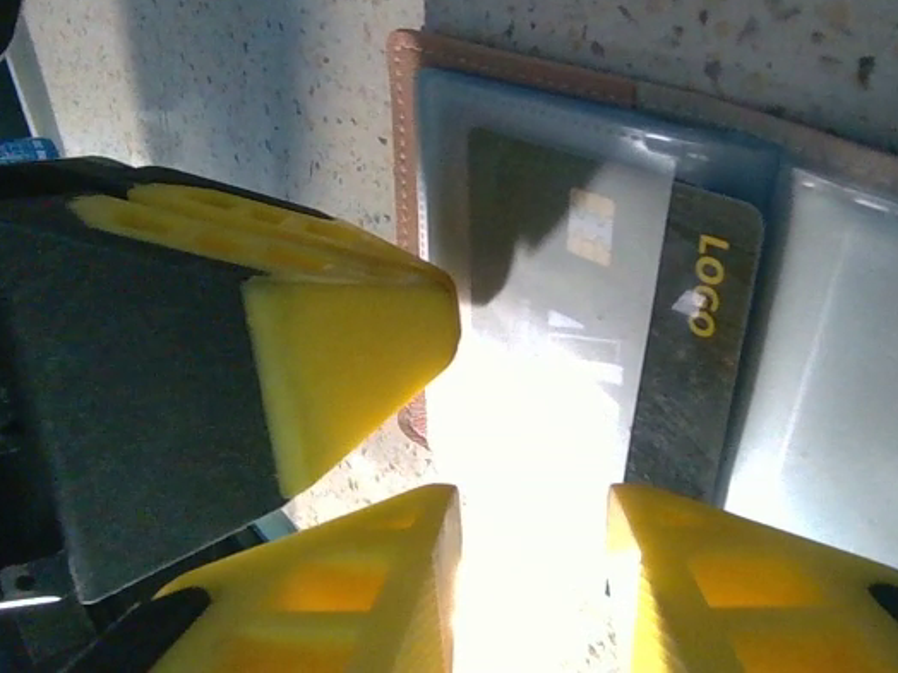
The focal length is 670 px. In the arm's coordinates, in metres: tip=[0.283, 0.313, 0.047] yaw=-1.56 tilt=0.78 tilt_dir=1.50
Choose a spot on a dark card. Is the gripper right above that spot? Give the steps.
Dark card: pixel (693, 365)
Spot straight below the gripper: (664, 419)
Offset right in the image ≈ 0.004 m
Offset up in the image ≈ 0.013 m
Image right, in the arm's axes = (cos(yaw), sin(yaw)) = (cos(-1.56), sin(-1.56)) = (0.011, -1.000)
Image up, in the arm's axes = (-sin(yaw), cos(yaw)) = (1.000, 0.011)
Move = offset right * image right + offset up * image up = 0.004 * (0.011, -1.000) + 0.013 * (1.000, 0.011) = (0.013, -0.004) m
Goal = tip + move = (0.283, 0.313) + (0.013, -0.004) = (0.296, 0.309) m
Length of the move = sqrt(0.013^2 + (-0.004)^2) = 0.014 m
Lined up (within 0.02 m)? 0.014 < 0.02, so yes
